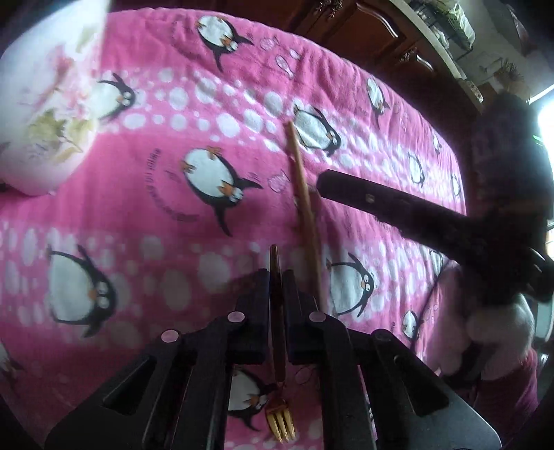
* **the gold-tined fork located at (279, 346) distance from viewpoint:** 11.4 cm
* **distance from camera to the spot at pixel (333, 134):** 19.7 cm
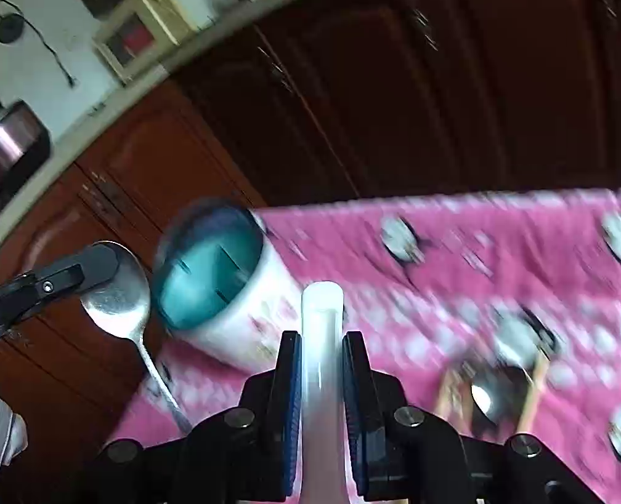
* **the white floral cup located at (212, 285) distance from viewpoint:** 36.4 cm
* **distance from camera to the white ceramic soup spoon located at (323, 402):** 10.9 cm
